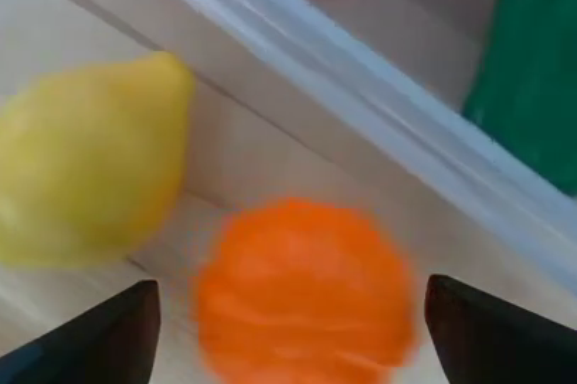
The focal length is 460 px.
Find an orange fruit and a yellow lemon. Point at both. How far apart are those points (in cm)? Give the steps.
Orange fruit: pixel (304, 311), depth ~ 9.2 cm
Yellow lemon: pixel (80, 157), depth ~ 9.1 cm
Difference in the image plane ~ 5.4 cm
Depth difference = 9.2 - 9.1 = 0.1 cm
Straight-line distance = sqrt(difference in the image plane**2 + depth difference**2) = sqrt(5.4**2 + 0.1**2) = 5.4 cm
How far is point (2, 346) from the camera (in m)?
0.142
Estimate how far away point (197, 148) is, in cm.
12.6
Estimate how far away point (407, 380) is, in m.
0.126
